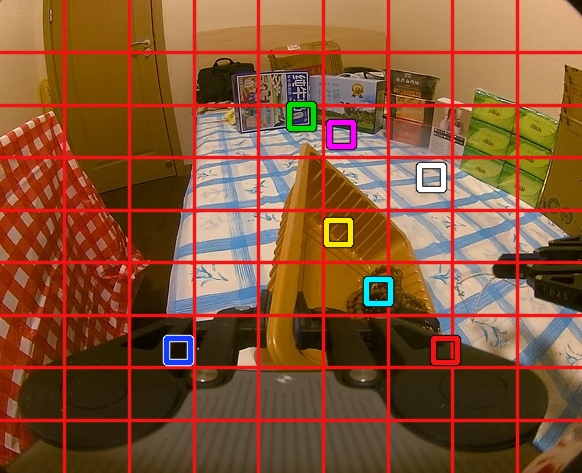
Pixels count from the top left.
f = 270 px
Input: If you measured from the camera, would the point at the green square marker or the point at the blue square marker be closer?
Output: The point at the blue square marker is nearer the lens.
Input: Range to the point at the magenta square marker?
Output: I'd estimate 927 mm.
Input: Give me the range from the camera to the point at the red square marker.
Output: Looks like 63 mm.
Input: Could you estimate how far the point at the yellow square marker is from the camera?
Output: I'd estimate 358 mm.
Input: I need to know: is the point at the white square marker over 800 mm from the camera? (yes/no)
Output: No
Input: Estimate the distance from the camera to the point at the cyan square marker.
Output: Close to 274 mm.
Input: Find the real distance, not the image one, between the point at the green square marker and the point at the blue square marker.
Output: Straight line: 1057 mm.
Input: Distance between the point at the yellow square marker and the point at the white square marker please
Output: It's about 434 mm.
